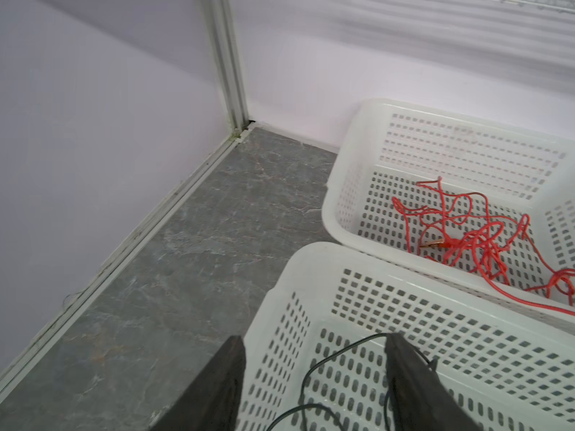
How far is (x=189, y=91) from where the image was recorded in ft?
1.398

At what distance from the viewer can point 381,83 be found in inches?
14.71

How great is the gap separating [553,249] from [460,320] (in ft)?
0.810

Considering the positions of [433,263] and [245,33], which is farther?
[245,33]

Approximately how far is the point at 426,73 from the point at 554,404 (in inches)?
15.47

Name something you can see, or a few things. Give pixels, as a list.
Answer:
- tangled red cable [483,242]
- black cable [332,356]

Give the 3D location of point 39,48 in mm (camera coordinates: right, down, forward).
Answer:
(-238, -152, 257)

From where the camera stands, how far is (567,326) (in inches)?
7.26

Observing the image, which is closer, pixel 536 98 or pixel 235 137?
pixel 536 98

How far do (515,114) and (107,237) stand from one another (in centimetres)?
61.1

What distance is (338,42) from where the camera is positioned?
1.201 feet

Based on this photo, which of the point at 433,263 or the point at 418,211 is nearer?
the point at 433,263

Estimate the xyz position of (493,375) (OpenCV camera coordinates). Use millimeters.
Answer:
(210, 153, 229)

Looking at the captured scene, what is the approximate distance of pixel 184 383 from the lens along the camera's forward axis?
267mm

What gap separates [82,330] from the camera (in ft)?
1.011

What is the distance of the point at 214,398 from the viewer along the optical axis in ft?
0.232

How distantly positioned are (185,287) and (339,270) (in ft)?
0.685

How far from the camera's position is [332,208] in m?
0.254
